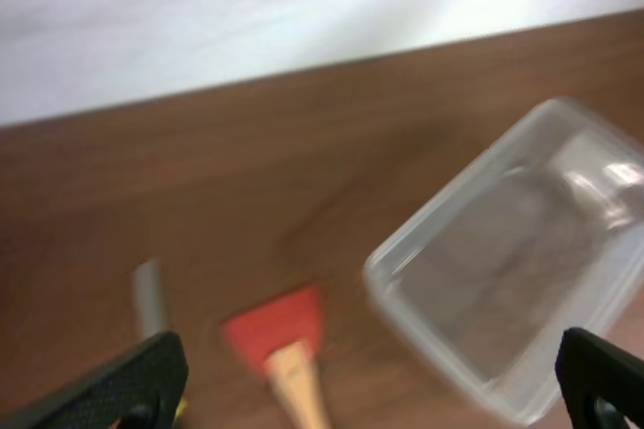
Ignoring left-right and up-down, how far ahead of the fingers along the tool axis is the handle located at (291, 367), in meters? Roughly 0.204 meters ahead of the tips.
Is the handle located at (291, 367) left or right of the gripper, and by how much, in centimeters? It's 8.1 centimeters to the left.
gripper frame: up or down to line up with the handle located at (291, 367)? Move down.
